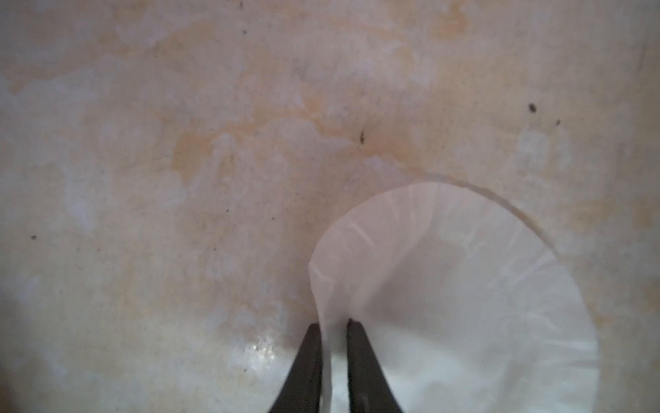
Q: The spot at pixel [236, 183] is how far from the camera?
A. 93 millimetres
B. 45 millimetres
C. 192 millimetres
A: A.
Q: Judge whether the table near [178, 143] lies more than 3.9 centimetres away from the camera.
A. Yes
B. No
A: A.
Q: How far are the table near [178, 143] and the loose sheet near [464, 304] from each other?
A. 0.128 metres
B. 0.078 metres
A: A.
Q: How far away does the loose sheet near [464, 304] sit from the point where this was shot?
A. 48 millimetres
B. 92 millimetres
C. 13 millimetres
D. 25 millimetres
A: B.
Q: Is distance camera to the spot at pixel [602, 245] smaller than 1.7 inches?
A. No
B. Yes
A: A.
